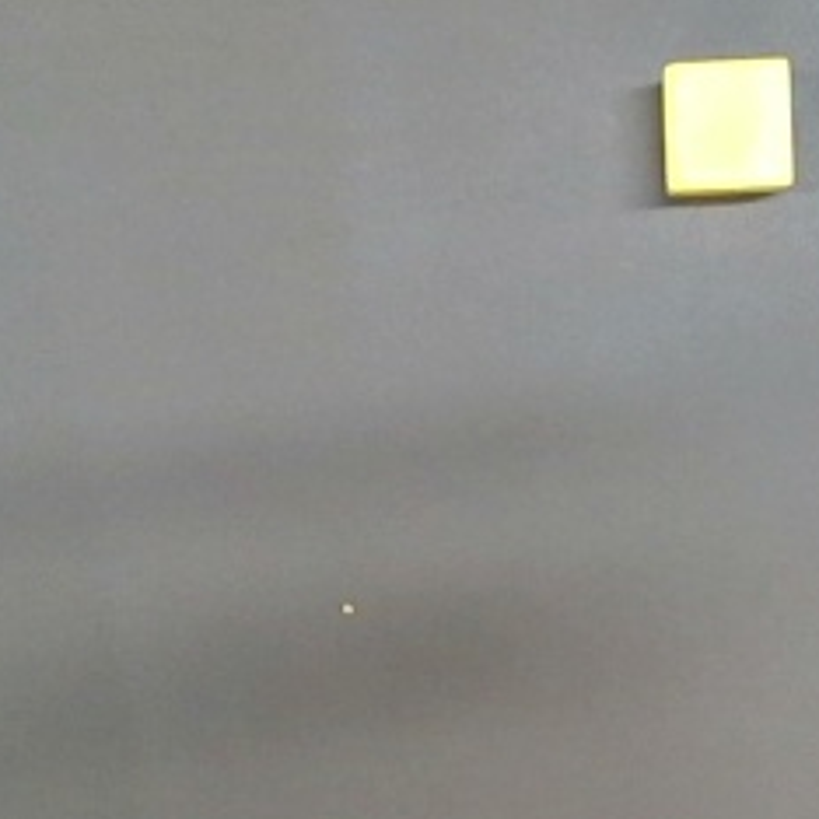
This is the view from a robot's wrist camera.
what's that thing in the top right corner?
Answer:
a yellow block
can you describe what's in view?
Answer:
it's a mostly empty, plain grey surface with soft, darker shadowy bands across the lower part. a bright yellow block sits near the upper right, casting a small shadow to its left. there's also a tiny pale speck below the middle, a bit left of center.
Let me know the depth of the yellow block seen at <729, 127>. No need to be exact.
Answer:
The distance from the camera to the yellow block seen at <729, 127> comes out to 54 centimetres.
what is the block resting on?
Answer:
the block is resting on a plain grey surface.
